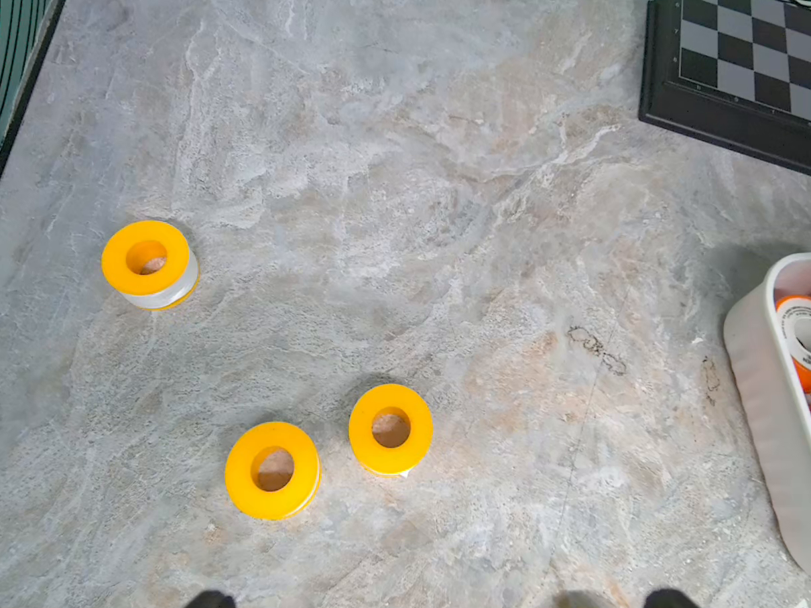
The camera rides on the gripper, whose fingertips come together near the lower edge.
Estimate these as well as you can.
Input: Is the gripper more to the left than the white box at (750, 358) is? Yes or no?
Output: yes
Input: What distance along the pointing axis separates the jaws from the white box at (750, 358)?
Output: 26.1 cm
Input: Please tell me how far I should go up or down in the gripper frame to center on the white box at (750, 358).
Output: down 8.3 cm
